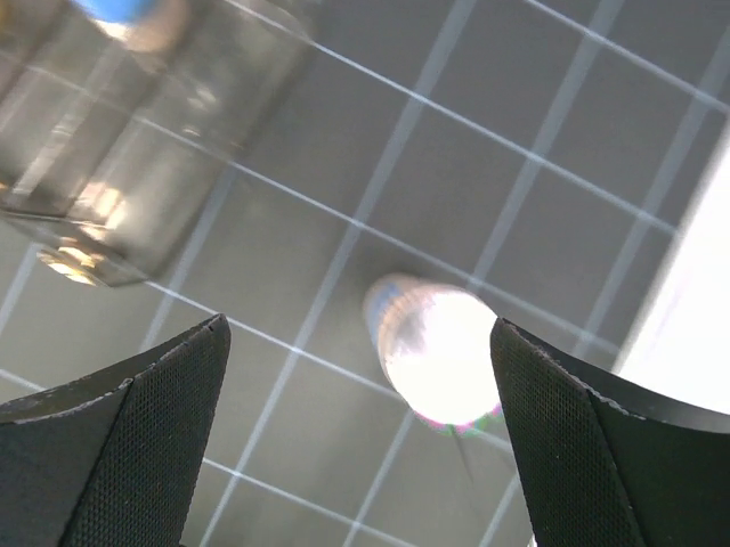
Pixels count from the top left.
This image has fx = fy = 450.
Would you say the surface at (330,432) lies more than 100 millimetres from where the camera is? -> Yes
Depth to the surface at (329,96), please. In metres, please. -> It's 0.338 metres away.
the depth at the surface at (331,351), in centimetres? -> 34.8 centimetres from the camera.
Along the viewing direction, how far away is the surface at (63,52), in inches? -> Depth: 12.7 inches.
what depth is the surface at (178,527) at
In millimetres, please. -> The camera is 110 millimetres from the surface at (178,527).
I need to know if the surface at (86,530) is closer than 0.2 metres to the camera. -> Yes
